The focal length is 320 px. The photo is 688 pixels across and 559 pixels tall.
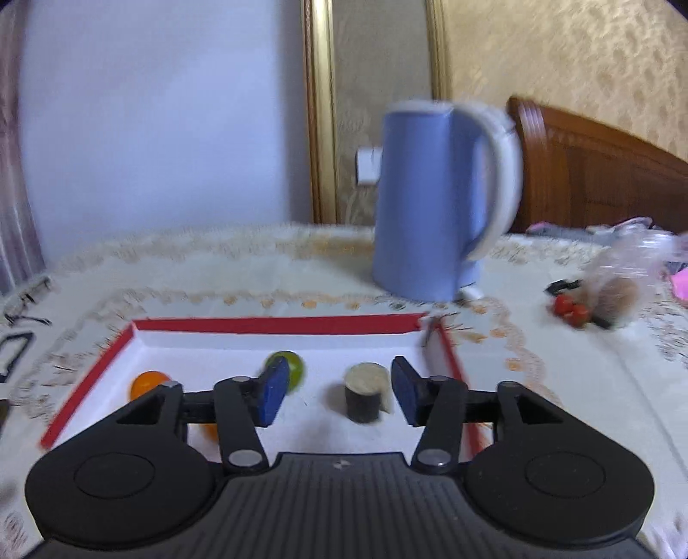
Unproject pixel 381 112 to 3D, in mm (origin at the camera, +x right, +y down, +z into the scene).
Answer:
(109, -479, 781)

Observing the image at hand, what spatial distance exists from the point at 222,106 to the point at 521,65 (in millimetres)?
977

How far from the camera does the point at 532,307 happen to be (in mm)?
350

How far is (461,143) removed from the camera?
30.1 centimetres

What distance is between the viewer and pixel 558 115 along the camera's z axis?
77.3 centimetres

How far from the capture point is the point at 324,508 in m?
0.044

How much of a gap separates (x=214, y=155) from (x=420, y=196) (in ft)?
2.587

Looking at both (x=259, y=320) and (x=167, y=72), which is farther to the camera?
(x=167, y=72)

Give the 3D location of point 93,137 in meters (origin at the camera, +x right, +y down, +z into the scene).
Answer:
(-0.873, -0.532, 0.789)

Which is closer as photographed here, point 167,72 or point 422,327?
point 422,327

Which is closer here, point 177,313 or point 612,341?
point 612,341

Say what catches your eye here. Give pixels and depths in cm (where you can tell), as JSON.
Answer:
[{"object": "tall light-blue kettle", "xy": [434, 202], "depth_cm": 33.1}, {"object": "shallow red-walled cardboard tray", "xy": [275, 325], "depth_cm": 30.0}, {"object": "clear plastic bag", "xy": [624, 275]}, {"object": "small round green fruit", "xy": [295, 370]}]

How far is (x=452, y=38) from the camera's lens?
2.342ft

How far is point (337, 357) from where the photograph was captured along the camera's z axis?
0.292 meters

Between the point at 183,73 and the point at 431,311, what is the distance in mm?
997

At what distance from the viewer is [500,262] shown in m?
0.472

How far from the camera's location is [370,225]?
3.031 ft

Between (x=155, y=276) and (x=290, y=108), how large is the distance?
0.643 m
